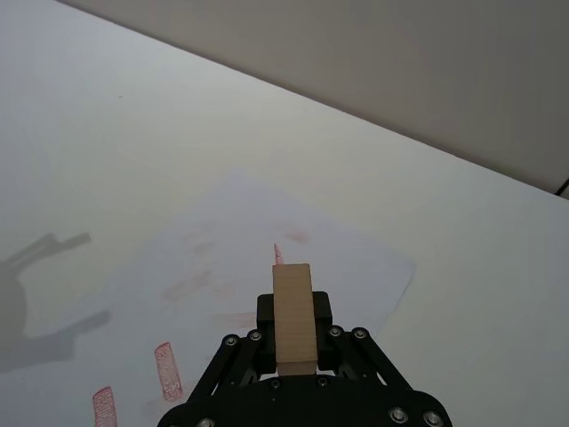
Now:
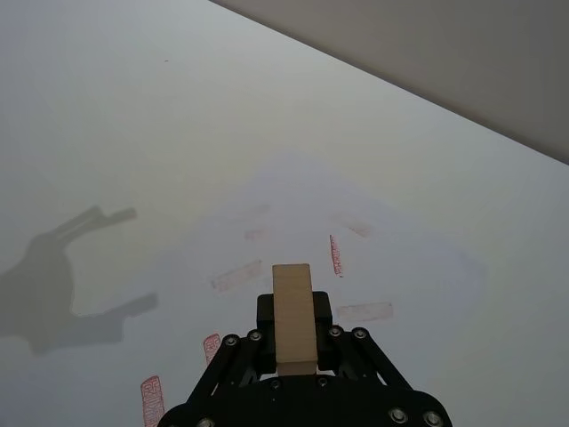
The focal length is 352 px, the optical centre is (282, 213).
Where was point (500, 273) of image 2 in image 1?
[427, 267]
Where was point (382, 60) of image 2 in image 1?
[318, 87]
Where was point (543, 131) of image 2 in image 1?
[458, 140]
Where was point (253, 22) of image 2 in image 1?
[202, 59]
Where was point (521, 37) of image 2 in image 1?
[425, 62]
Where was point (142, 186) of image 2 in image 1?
[96, 212]
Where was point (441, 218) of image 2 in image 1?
[374, 222]
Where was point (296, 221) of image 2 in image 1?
[242, 235]
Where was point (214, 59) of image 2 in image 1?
[165, 93]
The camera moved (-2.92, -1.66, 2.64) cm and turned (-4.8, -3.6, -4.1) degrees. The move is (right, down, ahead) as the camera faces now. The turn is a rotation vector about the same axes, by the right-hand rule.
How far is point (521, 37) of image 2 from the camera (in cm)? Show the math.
In image 1: (425, 62)
Lens distortion: small
Corrected for the turn = (425, 62) rotated by (4.8, 3.6, 4.1) degrees = (470, 33)
Parallax in x = 470 - 521 = -51 px
Pixels from centre = 470 - 282 = 188 px
Depth = (focal length * move right - pixels from centre * move ahead) / parallax = (352 * (-2.92) - 188 * 2.64) / (-51) = (-1027.84 - 496.32) / (-51) = -1524.16 / (-51) = 29.9 cm
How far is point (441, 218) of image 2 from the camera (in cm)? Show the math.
In image 1: (374, 222)
Lens distortion: small
Corrected for the turn = (374, 222) rotated by (4.8, 3.6, 4.1) degrees = (398, 200)
Parallax in x = 398 - 441 = -43 px
Pixels from centre = 398 - 282 = 116 px
Depth = (focal length * move right - pixels from centre * move ahead) / parallax = (352 * (-2.92) - 116 * 2.64) / (-43) = (-1027.84 - 306.24) / (-43) = -1334.08 / (-43) = 31.0 cm
